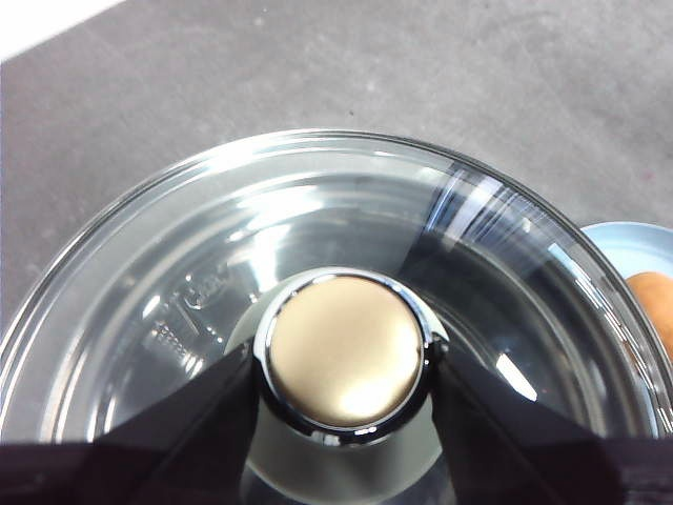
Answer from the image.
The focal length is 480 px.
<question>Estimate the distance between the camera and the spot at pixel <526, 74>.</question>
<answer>488 millimetres</answer>
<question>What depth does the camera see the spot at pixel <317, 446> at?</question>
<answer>131 millimetres</answer>
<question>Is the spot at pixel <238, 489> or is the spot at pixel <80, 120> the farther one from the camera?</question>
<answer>the spot at pixel <80, 120></answer>
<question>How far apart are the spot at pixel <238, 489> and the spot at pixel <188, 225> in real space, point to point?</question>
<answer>109 millimetres</answer>
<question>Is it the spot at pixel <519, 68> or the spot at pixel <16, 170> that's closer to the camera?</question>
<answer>the spot at pixel <16, 170></answer>
